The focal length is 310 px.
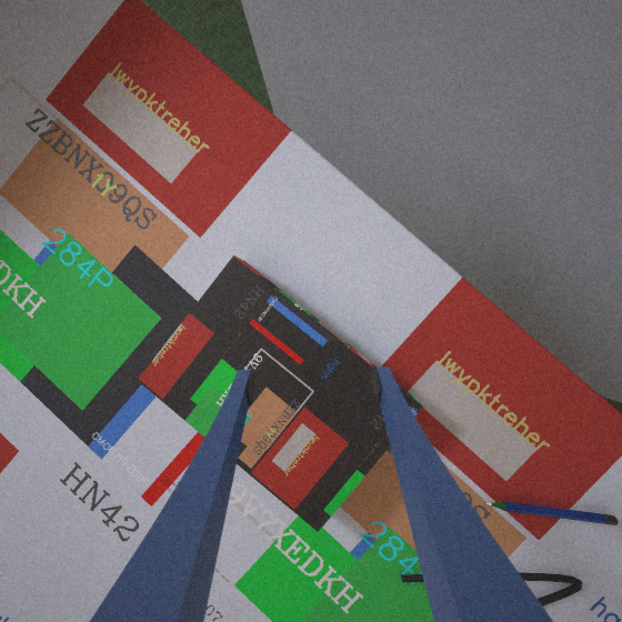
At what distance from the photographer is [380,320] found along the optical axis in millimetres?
276

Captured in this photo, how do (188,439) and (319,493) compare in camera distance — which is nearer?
(319,493)

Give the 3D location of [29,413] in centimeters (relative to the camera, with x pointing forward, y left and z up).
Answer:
(29.8, 26.8, -9.8)

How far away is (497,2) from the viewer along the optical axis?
1.078ft

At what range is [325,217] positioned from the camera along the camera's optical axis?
0.278m

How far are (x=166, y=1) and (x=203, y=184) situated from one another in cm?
150.9

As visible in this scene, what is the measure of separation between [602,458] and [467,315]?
6.48 inches

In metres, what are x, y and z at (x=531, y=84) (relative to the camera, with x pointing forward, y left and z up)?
(0.371, -0.261, 0.268)

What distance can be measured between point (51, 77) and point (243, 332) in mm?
306

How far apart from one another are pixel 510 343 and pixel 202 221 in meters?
0.292

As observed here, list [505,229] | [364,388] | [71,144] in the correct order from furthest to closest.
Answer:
[505,229], [71,144], [364,388]

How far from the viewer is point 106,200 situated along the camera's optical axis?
29.1 centimetres

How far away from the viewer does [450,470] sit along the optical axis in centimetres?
27.3

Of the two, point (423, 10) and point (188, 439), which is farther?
point (423, 10)

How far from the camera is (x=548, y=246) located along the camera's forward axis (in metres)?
0.584

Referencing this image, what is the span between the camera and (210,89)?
0.932 feet

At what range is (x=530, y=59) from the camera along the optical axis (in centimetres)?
35.0
